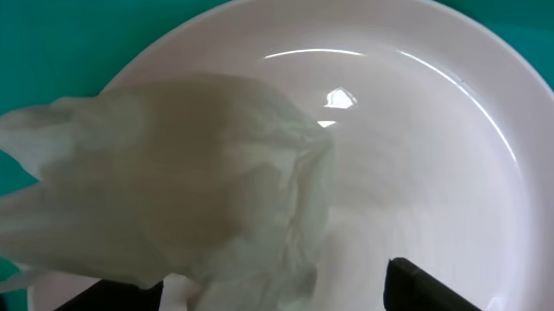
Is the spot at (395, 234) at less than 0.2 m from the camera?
Yes.
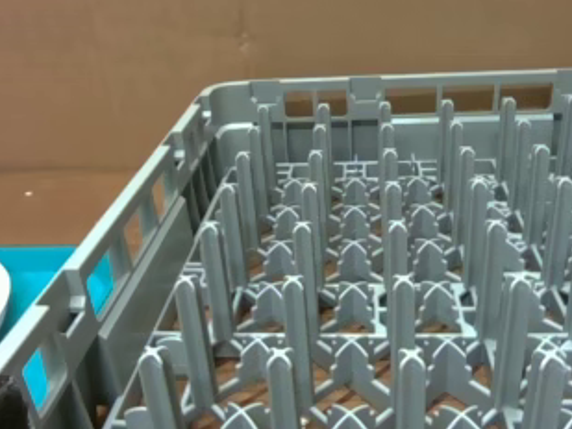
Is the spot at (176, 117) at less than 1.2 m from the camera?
Yes.
